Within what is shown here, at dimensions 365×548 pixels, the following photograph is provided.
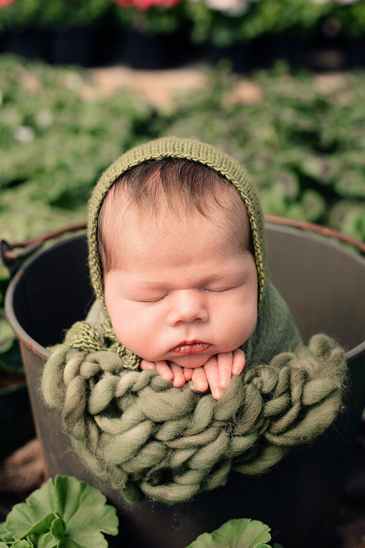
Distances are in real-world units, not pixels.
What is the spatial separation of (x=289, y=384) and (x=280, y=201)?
4.81 ft

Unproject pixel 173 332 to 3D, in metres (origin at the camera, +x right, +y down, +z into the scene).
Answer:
(-0.01, 0.10, 1.10)

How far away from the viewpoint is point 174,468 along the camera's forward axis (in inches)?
44.0

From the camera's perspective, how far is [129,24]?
5.71 meters

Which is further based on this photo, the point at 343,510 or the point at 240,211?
the point at 343,510

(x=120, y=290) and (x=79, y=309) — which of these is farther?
(x=79, y=309)

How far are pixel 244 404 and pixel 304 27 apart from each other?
500cm

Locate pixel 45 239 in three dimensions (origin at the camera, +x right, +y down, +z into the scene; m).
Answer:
(-0.35, -0.09, 1.65)

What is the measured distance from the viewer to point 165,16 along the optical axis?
5.55m

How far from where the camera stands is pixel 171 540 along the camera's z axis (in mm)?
1314

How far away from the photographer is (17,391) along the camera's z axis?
1948mm

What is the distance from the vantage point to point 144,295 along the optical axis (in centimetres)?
111

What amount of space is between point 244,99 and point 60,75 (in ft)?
4.18

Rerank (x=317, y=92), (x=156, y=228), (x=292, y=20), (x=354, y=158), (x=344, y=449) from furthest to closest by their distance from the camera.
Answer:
(x=292, y=20) → (x=317, y=92) → (x=354, y=158) → (x=344, y=449) → (x=156, y=228)

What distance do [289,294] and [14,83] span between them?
9.37ft

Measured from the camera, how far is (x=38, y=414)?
1395 millimetres

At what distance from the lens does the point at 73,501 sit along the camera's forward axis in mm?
1287

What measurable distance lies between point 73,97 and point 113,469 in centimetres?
317

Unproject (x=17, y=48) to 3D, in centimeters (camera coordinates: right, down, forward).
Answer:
(-159, -217, 614)

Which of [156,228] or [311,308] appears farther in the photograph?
[311,308]

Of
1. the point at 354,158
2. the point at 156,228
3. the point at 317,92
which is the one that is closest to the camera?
the point at 156,228

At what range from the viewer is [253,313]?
116cm

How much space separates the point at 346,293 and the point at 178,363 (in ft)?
2.37
